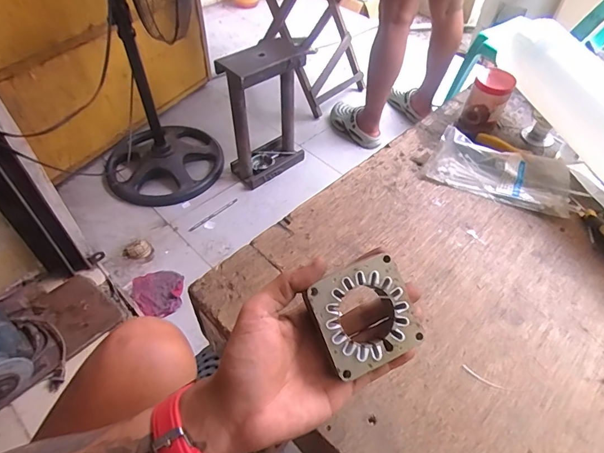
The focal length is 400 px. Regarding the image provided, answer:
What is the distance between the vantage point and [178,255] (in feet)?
4.349

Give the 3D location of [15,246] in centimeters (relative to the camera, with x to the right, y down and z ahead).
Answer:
(-67.3, 4.6, 95.9)

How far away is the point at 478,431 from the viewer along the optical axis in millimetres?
359

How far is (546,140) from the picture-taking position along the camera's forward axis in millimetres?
623

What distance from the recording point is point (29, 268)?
102.6 centimetres

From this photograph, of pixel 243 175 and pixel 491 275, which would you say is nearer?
pixel 491 275

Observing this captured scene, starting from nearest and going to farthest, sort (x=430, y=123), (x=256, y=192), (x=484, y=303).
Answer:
(x=484, y=303)
(x=430, y=123)
(x=256, y=192)

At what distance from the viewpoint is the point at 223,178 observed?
1531 millimetres

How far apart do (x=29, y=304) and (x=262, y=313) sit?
3.169ft

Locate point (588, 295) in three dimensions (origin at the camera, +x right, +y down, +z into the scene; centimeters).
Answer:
(32.7, 7.8, 45.0)

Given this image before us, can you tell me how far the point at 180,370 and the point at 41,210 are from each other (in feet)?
2.572

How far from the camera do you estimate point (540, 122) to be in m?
0.608

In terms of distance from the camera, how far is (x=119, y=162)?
5.232 ft

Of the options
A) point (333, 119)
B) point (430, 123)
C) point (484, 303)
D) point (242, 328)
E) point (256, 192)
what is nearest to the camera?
point (242, 328)

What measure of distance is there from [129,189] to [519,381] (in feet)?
4.749

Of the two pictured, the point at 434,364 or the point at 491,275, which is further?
the point at 491,275

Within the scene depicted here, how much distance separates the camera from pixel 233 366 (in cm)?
27.2

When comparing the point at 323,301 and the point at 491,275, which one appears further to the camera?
the point at 491,275

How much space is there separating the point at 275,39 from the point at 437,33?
1.964ft

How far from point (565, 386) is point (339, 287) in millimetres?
265

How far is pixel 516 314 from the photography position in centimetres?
43.3

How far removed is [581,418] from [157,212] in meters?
1.380

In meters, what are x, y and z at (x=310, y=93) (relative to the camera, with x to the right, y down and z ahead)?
(0.034, -0.555, 1.641)
